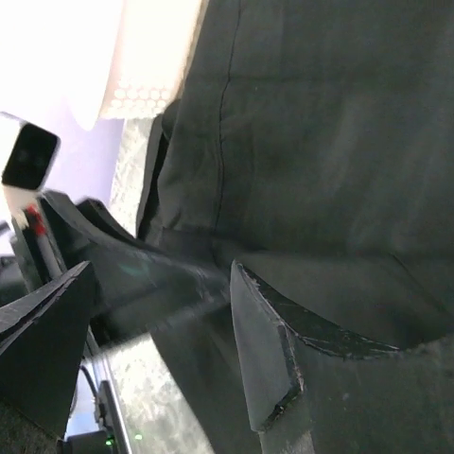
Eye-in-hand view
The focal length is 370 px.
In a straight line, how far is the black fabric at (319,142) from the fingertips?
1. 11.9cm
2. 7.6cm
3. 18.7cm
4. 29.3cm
1. 11.9cm

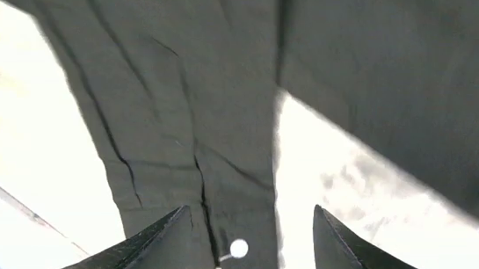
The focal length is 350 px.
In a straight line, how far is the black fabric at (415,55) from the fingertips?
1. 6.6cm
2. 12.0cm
2. 12.0cm

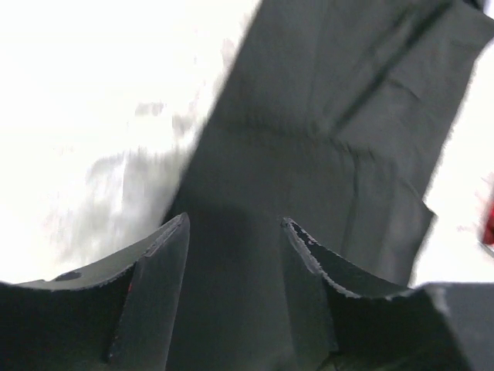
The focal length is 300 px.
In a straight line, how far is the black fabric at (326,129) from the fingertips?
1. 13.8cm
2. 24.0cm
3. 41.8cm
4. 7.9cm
1. 13.8cm

